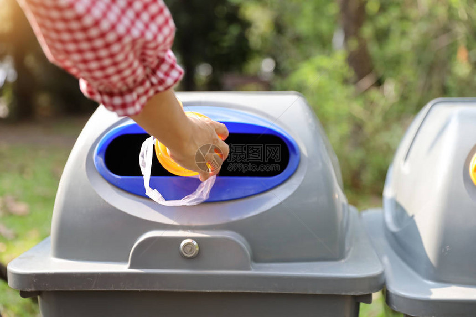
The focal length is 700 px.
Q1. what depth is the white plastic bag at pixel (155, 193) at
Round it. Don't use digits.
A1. Ninety-eight centimetres.

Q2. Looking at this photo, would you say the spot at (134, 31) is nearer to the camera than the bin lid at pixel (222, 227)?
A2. Yes.

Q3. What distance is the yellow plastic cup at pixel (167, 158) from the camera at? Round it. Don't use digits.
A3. One hundred centimetres.

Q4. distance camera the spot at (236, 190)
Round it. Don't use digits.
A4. One hundred centimetres.

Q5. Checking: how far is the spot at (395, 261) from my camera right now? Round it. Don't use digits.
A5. One hundred four centimetres.

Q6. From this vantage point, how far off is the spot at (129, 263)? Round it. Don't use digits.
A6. Ninety-eight centimetres.

